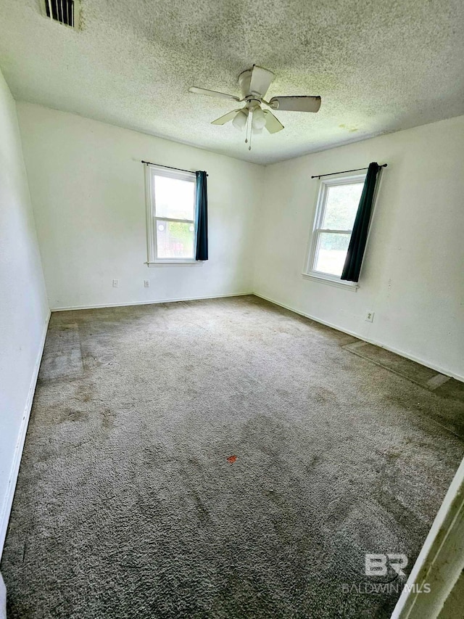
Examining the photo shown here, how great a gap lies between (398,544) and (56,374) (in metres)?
2.55

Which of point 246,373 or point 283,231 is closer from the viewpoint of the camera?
point 246,373

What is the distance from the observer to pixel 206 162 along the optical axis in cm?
404

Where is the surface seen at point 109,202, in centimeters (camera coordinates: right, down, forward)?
(-178, -155, 347)

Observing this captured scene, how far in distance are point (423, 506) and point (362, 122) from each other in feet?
11.1

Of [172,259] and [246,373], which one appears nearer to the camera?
[246,373]

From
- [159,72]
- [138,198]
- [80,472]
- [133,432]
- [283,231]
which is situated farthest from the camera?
[283,231]

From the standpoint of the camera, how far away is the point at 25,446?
4.64ft

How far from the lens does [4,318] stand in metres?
1.40

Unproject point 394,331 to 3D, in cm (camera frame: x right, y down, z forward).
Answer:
(199, 27, 294)

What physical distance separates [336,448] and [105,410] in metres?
1.61

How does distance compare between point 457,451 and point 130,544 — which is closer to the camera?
point 130,544

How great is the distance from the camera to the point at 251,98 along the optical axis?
2047 mm

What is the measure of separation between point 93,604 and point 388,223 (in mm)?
3744

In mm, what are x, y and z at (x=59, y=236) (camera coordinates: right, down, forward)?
(-2349, -989, 3273)

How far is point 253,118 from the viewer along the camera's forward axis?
2207 mm

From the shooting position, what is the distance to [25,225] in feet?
7.86

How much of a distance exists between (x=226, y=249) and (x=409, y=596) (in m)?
4.55

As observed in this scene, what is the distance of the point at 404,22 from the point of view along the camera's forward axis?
140 cm

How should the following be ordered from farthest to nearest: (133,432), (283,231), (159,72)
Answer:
1. (283,231)
2. (159,72)
3. (133,432)

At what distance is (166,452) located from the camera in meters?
1.45

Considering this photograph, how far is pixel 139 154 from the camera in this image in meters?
3.49

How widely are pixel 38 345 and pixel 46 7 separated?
2.48m
